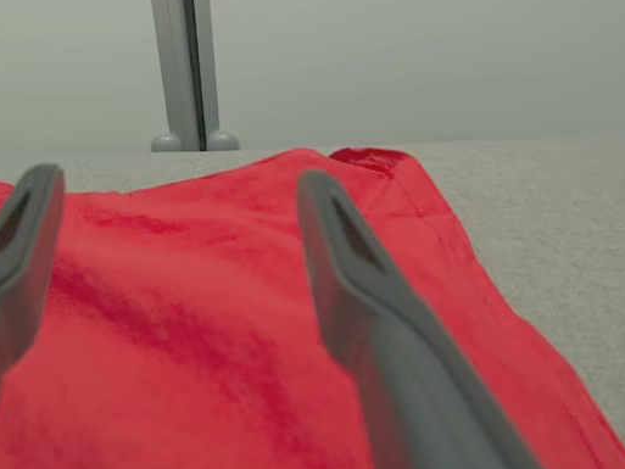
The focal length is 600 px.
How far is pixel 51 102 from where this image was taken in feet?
2.217

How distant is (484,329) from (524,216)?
10.8 cm

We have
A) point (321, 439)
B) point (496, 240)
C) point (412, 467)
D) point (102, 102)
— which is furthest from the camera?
point (102, 102)

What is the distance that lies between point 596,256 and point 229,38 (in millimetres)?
455

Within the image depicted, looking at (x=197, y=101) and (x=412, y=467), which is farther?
(x=197, y=101)

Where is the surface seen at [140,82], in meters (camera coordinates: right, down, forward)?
(-0.200, -0.180, 0.668)

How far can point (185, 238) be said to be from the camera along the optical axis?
0.306 m

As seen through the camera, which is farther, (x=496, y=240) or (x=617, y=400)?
(x=496, y=240)

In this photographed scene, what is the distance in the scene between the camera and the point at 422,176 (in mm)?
339

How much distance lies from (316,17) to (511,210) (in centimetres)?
37.1

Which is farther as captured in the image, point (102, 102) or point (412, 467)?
point (102, 102)

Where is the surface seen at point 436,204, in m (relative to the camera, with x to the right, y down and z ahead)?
(0.063, -0.017, 0.328)

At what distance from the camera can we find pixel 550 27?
2.157ft

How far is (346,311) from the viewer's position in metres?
0.087

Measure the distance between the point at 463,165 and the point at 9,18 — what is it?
1.730 feet

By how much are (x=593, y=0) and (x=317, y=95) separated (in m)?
0.293

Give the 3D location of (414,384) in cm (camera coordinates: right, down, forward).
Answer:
(1.1, 1.7, 7.4)

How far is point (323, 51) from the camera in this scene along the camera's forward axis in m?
0.661

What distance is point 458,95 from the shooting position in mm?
699

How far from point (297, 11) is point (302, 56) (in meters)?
0.052

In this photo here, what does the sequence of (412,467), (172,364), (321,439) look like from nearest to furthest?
(412,467), (321,439), (172,364)

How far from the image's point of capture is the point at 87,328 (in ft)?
0.808

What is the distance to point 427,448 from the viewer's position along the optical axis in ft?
0.222
